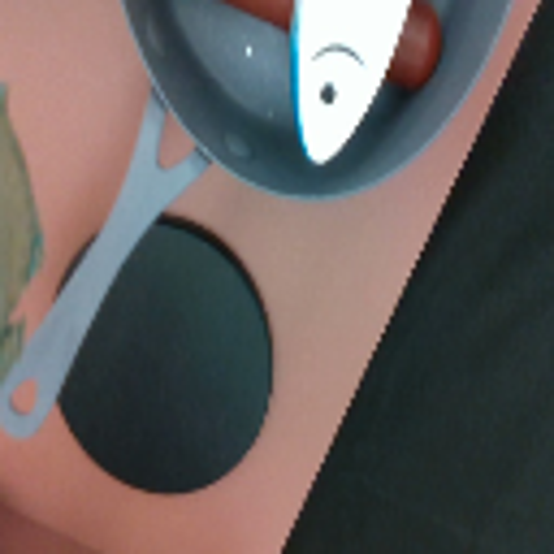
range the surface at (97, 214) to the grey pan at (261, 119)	8.8 centimeters.
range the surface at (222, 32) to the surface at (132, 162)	5.9 centimeters.
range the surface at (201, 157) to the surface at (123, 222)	4.5 centimeters.
